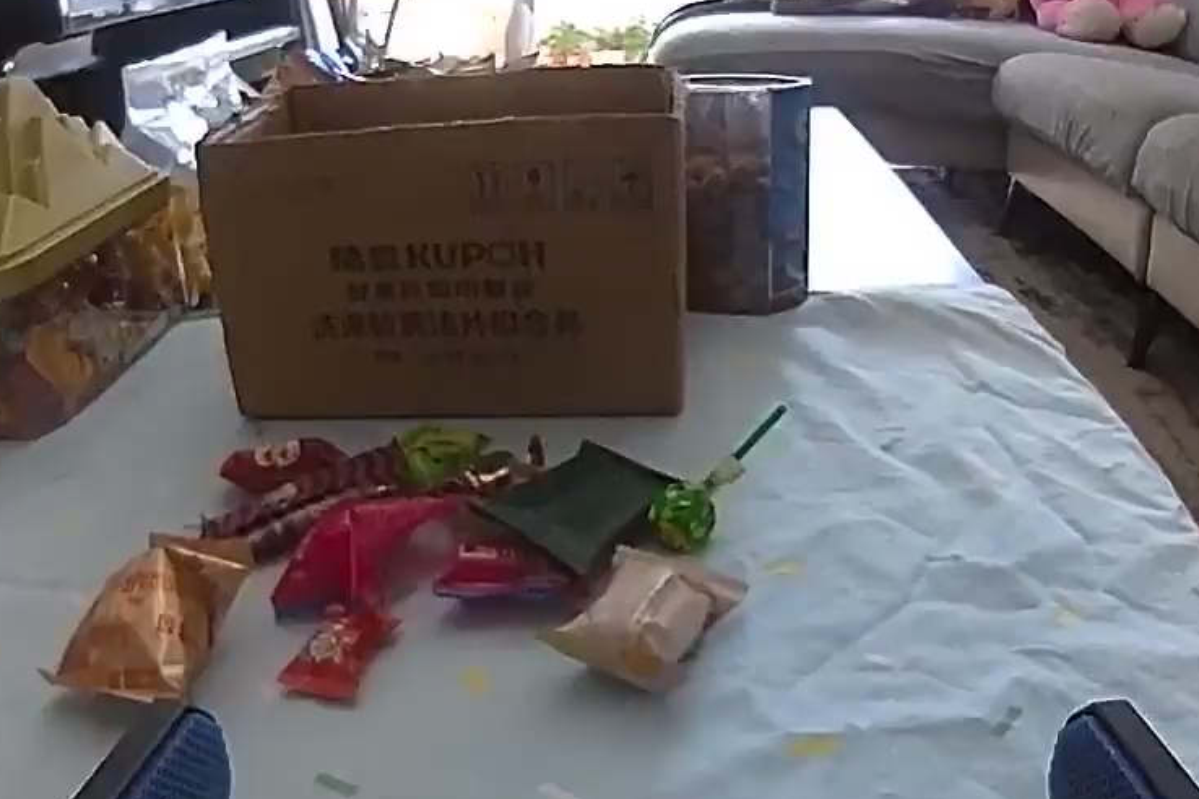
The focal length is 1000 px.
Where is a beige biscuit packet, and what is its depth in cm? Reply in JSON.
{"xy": [647, 611], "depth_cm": 31.5}
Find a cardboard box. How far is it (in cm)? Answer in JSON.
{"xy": [476, 246], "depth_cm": 45.1}
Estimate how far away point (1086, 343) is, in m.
1.551
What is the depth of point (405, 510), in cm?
36.5
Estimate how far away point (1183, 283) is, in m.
1.260
